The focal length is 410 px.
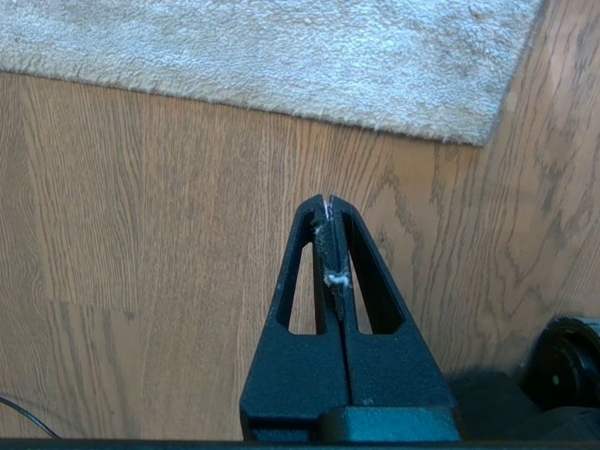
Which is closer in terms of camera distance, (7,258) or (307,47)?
(307,47)

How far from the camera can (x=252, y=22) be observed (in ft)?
1.245

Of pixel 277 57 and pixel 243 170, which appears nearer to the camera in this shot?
pixel 277 57

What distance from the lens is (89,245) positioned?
49.0 centimetres

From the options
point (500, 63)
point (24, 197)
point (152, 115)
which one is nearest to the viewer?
point (500, 63)

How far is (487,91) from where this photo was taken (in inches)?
15.41

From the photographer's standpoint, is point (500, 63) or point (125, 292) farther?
point (125, 292)

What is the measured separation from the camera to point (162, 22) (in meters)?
0.381

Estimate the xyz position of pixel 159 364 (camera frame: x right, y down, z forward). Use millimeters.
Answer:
(-199, 196, 564)

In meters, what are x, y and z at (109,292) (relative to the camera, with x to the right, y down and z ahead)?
(-0.247, 0.087, 0.517)

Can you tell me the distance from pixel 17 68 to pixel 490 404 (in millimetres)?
608

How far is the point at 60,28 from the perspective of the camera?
386mm

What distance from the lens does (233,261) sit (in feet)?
1.611

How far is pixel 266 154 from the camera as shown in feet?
1.439

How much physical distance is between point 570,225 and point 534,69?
18.3 centimetres

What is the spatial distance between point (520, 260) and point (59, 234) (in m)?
0.558

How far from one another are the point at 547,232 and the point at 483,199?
89 millimetres

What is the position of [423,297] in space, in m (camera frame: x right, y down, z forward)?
(0.153, 0.091, 0.506)

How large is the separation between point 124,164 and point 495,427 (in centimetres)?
47.4

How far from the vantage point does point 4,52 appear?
39.7cm

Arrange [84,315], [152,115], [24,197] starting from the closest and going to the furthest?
[152,115], [24,197], [84,315]

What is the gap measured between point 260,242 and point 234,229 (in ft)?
0.115

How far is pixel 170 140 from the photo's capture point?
0.434 metres
